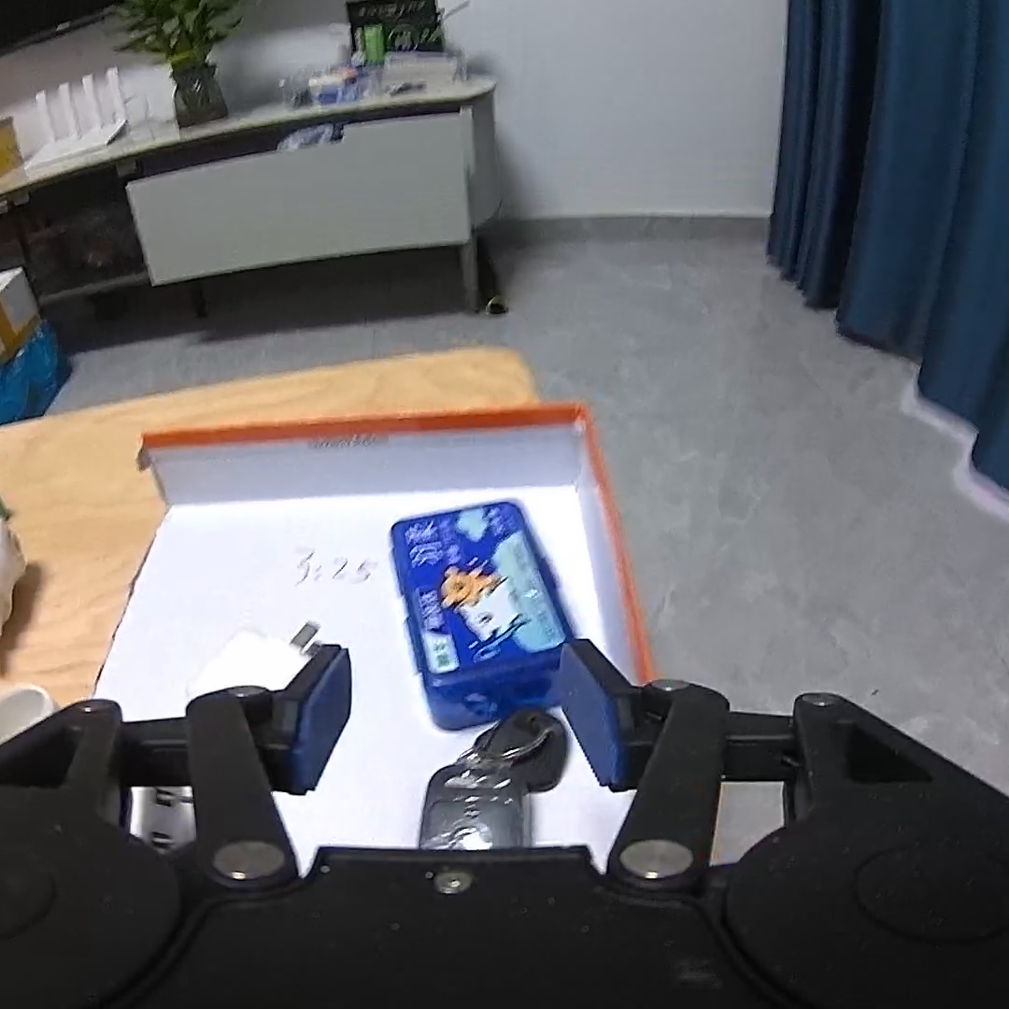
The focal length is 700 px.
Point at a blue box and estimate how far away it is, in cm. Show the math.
Location: (487, 621)
Edge pixels: (407, 631), (557, 592)
Size in pixels = √((557 - 407)² + (631 - 592)²) = 155 px
Real size ≈ 5.8 cm
Depth = focal length × real size / size in pixels = 700 × 5.8 / 155 = 26.2 cm
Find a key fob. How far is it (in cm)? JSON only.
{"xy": [544, 765], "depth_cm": 23.4}
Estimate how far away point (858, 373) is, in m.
1.119
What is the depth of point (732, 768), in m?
0.084
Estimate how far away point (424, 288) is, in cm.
146.1
